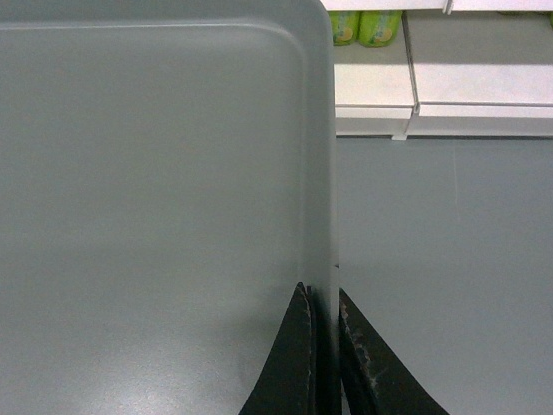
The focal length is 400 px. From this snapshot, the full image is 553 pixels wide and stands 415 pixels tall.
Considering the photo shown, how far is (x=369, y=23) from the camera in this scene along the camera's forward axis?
0.996 m

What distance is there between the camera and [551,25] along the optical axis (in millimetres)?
1040

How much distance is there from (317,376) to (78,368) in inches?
2.49

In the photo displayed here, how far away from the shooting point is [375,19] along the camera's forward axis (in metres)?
0.982

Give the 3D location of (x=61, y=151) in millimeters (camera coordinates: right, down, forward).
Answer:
(-72, -19, 133)

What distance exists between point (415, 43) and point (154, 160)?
110.3 centimetres

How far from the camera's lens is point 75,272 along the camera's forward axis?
11.3 cm

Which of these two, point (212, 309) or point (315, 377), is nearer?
point (315, 377)

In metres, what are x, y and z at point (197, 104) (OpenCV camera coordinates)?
(-0.028, -0.036, 0.139)

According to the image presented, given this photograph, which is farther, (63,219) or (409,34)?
(409,34)

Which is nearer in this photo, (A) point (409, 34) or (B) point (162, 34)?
(B) point (162, 34)

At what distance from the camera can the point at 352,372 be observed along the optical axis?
7.9 cm

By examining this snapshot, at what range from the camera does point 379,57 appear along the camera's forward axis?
107.1 cm

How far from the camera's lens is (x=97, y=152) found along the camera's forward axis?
0.436 ft

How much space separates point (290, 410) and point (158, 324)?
0.055 metres

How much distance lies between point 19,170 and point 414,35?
114.3cm

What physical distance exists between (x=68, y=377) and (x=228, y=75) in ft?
0.350

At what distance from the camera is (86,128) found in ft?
0.448

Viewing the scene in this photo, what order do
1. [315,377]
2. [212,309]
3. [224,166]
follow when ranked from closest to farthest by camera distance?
[315,377]
[212,309]
[224,166]

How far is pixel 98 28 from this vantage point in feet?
0.512

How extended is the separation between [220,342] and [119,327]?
2.8 centimetres

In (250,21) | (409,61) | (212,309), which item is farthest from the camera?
(409,61)

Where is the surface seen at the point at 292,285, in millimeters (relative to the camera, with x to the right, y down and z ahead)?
(4, 21, 106)
